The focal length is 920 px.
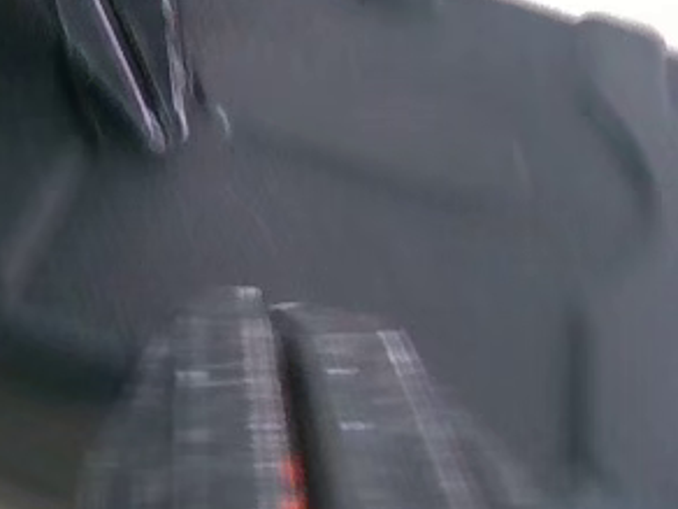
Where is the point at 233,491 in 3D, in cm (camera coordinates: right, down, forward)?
(-0.8, 1.7, 6.6)

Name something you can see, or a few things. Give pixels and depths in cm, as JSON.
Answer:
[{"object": "case", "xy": [565, 235], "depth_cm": 18.1}]

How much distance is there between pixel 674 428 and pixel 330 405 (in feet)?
0.322

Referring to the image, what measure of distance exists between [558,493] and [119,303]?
2.84 inches

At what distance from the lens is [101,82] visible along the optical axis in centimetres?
15.0

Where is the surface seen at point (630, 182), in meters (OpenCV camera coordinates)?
(0.059, -0.015, 0.198)

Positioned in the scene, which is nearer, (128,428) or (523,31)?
(128,428)

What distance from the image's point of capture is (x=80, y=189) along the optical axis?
148mm

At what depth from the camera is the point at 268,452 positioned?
0.070 metres

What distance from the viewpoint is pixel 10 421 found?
0.133 meters

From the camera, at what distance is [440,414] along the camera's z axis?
78 mm

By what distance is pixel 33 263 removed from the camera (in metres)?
0.140

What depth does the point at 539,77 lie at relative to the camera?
0.214 metres

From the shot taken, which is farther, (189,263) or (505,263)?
(505,263)

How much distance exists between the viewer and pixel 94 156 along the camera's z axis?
0.151m

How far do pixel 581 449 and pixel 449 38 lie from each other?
4.14 inches

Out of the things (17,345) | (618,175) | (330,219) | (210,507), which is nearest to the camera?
(210,507)
